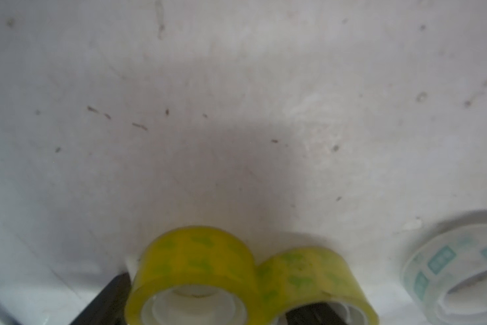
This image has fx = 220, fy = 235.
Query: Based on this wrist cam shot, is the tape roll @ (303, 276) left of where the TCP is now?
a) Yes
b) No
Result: b
